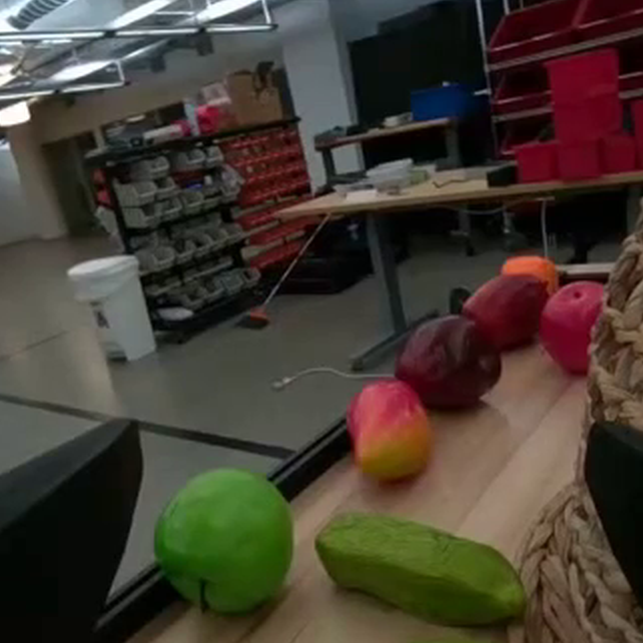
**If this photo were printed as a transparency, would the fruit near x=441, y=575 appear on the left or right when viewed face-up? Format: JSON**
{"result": "right"}

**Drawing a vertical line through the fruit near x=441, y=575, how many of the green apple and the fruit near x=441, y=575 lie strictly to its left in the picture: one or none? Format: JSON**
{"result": "one"}

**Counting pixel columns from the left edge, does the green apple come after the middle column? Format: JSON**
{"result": "no"}

